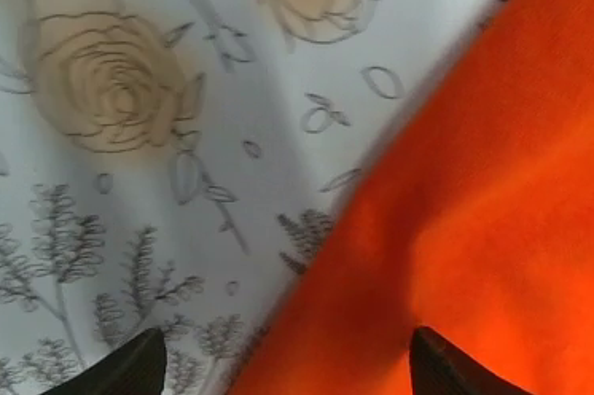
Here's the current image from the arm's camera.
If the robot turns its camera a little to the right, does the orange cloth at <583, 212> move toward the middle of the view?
yes
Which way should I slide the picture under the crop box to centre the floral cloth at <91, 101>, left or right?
right
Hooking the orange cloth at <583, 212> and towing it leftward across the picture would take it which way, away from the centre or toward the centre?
toward the centre
